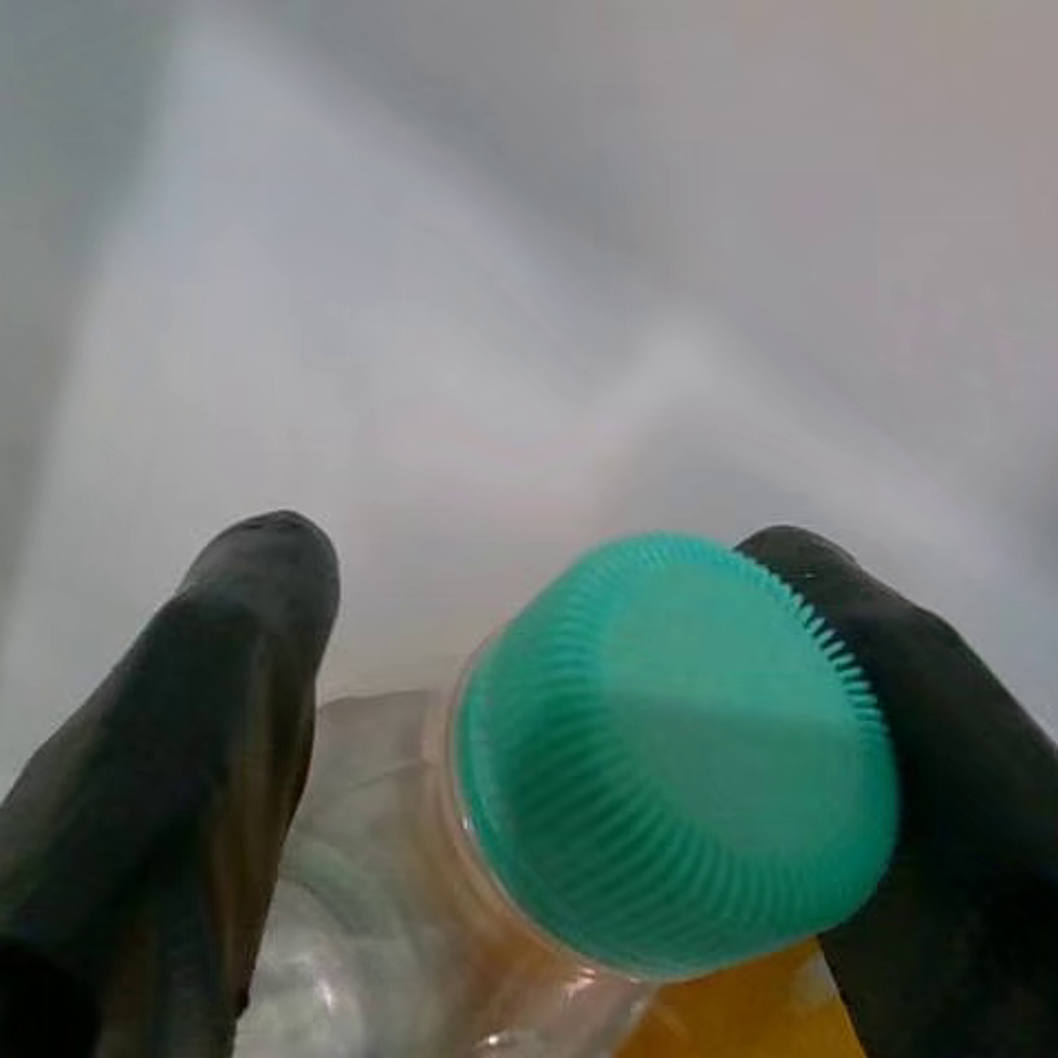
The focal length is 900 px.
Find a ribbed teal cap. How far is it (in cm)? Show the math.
Position in the image: (677, 770)
Endpoints: (592, 553), (746, 954)
Size in pixels = sqrt((746 - 592)**2 + (954 - 553)**2) = 430 px
Actual size ~ 3.2 cm
Depth = focal length * actual size / size in pixels = 900 * 3.2 / 430 = 6.7 cm
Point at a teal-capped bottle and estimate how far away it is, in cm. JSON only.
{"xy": [642, 799], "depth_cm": 6.2}
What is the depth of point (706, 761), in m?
0.063
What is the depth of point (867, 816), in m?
0.067
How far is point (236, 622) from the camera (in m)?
0.071
